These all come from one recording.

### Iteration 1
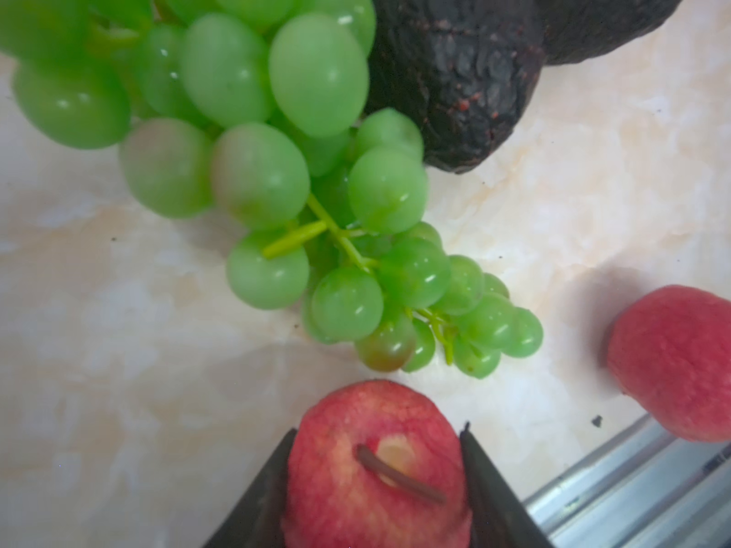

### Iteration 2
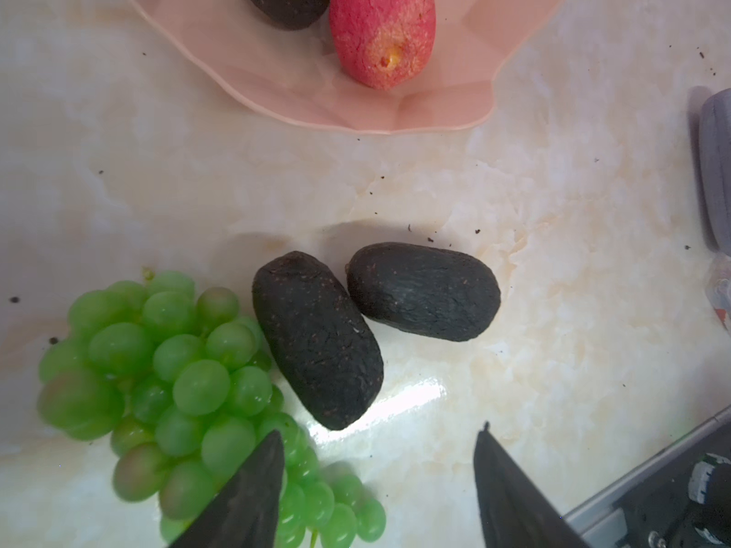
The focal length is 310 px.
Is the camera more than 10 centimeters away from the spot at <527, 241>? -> Yep.
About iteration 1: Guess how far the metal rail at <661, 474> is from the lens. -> 15.5 centimeters.
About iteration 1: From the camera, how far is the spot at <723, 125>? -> 15.9 centimeters.
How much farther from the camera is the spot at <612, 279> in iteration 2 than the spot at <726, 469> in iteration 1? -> 10.1 centimeters.
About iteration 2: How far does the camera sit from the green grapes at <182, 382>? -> 11.1 centimeters.
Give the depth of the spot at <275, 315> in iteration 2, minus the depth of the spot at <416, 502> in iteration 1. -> 7.5 centimeters.
